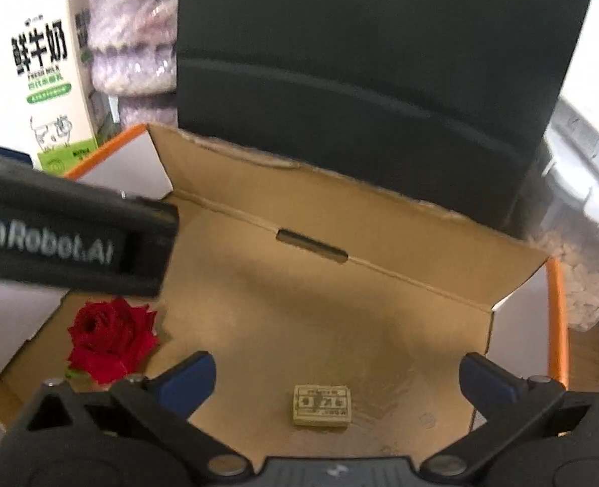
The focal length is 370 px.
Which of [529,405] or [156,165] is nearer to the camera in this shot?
[529,405]

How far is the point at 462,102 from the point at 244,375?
0.658 feet

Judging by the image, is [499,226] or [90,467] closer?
[90,467]

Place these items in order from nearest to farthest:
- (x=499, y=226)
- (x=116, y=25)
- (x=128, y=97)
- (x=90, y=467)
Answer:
(x=90, y=467), (x=499, y=226), (x=116, y=25), (x=128, y=97)

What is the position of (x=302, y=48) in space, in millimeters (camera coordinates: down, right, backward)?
(-119, -1, -206)

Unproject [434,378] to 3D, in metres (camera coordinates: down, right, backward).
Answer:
(0.084, 0.083, -0.213)

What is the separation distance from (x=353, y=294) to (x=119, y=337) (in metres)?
0.157

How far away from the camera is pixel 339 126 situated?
0.226m

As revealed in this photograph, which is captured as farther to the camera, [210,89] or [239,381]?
[210,89]

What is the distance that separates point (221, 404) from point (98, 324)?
3.40 inches

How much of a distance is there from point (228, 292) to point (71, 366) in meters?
0.120

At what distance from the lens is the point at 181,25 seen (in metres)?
0.227

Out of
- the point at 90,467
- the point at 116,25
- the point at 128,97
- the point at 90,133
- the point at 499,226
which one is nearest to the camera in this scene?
the point at 90,467

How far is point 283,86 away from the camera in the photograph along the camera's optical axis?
0.745ft

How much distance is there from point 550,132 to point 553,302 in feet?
0.392

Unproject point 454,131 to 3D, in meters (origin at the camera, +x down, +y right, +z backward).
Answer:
(-0.064, 0.085, -0.190)

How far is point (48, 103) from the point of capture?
271mm

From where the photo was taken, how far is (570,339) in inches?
8.95

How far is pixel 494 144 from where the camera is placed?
180 mm

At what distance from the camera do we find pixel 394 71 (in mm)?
189

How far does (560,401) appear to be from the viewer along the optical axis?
0.217 ft

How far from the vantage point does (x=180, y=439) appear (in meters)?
0.062

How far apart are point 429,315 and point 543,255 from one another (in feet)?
0.294
